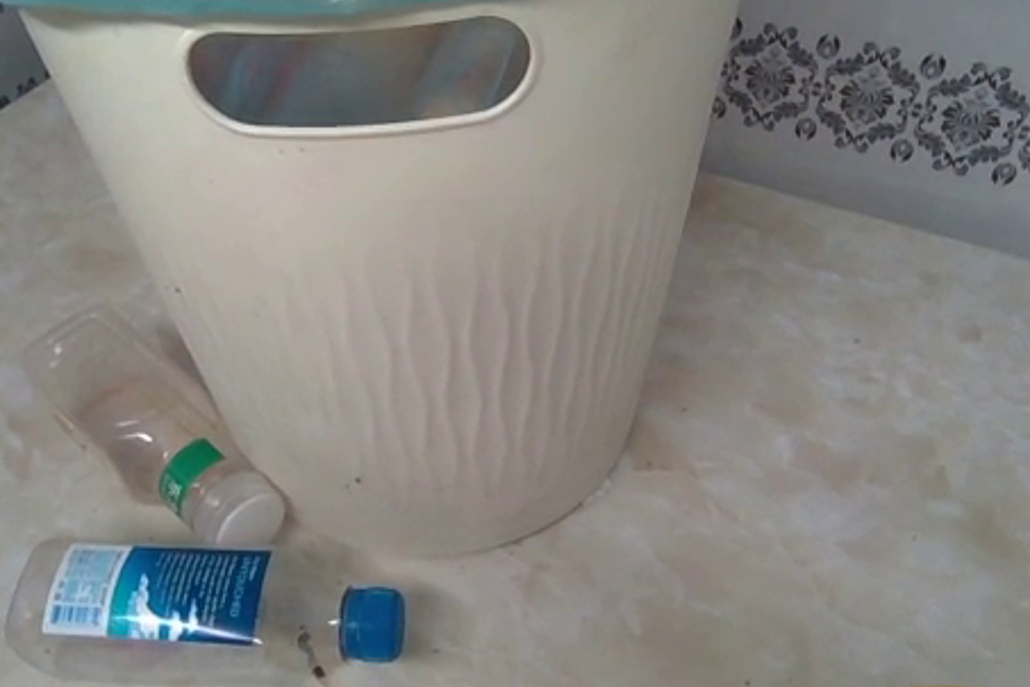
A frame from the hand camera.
> If you measured the bottle at column 119, row 613 with a tape, what would you get along its longest side?
about 162 mm
> How wide does the hand have to open to take the blue cap at column 371, row 613?
about 26 mm
> Say how far the bottle at column 119, row 613 is from the blue cap at column 371, row 613.
about 102 mm
> Which is more close to camera, the bin at column 417, row 305 or the bottle at column 119, row 613?
the bin
